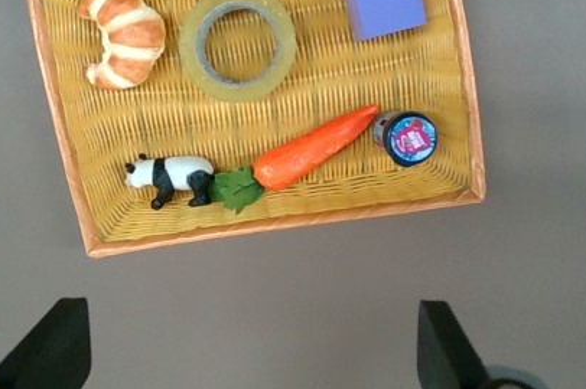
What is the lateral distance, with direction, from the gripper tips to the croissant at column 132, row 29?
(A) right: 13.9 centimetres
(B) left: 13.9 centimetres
B

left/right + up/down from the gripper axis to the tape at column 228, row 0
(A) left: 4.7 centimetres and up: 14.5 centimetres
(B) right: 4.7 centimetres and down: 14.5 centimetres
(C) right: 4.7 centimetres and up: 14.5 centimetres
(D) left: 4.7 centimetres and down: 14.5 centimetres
A

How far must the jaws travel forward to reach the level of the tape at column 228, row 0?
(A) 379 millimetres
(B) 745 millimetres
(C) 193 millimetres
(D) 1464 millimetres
A

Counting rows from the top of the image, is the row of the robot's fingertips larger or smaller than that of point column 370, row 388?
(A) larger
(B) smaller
B

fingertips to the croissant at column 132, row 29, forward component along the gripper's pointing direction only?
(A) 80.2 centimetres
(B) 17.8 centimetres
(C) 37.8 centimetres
C

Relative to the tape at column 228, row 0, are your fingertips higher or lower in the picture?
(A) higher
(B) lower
B

